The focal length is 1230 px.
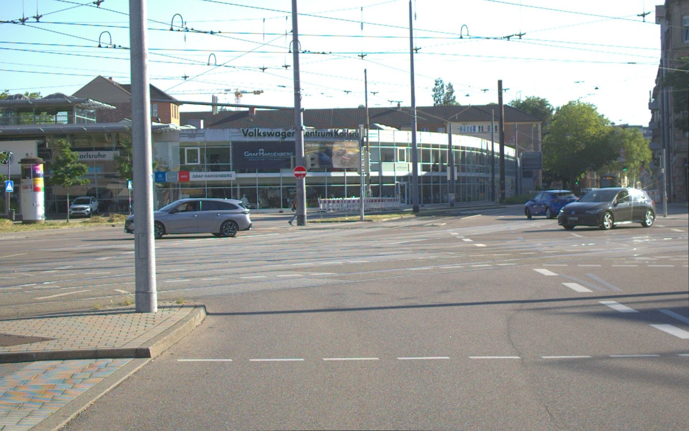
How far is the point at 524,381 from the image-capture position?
34.4 ft

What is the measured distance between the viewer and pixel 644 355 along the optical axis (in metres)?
12.2

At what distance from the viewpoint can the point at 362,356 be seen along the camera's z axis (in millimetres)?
12025

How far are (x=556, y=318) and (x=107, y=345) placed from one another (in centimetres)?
637

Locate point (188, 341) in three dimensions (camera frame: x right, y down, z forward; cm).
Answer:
(-161, 137, 1296)

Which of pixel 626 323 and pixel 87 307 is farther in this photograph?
pixel 87 307

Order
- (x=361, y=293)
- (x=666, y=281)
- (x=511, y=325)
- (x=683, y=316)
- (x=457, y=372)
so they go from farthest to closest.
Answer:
(x=666, y=281) → (x=361, y=293) → (x=683, y=316) → (x=511, y=325) → (x=457, y=372)

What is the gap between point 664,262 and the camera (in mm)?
25447

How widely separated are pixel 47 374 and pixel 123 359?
934 mm

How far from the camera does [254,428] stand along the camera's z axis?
824 cm

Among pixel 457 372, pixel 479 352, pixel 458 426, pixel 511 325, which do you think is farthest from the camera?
pixel 511 325

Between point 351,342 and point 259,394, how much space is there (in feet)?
12.0

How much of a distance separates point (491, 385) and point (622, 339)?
3.93 m

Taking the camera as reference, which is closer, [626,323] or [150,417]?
[150,417]

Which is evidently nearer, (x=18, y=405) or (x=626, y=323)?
(x=18, y=405)

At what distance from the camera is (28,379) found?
33.9 feet

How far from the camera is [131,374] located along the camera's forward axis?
34.5 ft

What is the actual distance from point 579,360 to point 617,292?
7.80 m

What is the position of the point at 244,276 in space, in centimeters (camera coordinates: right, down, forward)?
(-182, 121, 2297)

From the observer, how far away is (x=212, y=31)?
92.9ft

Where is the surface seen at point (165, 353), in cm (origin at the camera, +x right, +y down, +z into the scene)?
(-168, 134, 1163)

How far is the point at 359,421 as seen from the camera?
8.58m

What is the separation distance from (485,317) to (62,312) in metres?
5.62
